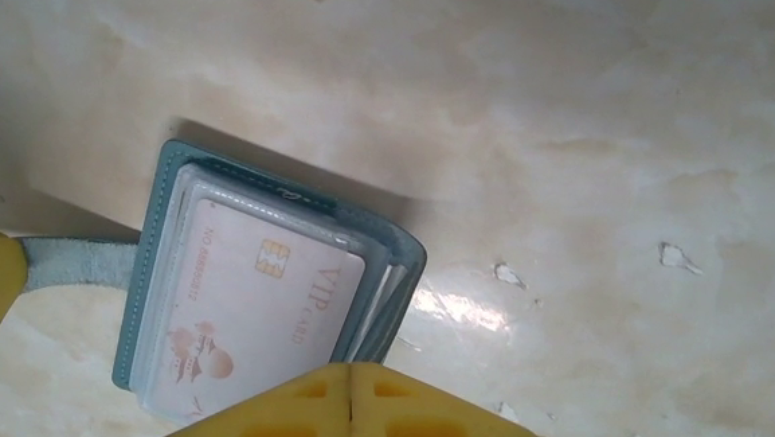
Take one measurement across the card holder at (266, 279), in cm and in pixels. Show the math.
Real size ~ 8.7 cm
Edges: (134, 265), (383, 355)
Apparent size = sqrt((383 - 134)**2 + (355 - 265)**2) = 265 px
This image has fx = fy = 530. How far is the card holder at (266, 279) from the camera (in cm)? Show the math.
Distance from the camera = focal length * real size / apparent size = 530 * 8.7 / 265 = 17.4 cm
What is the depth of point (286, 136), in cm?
16.9
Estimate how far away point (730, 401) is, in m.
0.178
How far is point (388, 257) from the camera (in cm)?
15.5
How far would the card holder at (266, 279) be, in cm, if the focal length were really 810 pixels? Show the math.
Distance from the camera = focal length * real size / apparent size = 810 * 8.7 / 265 = 26.6 cm
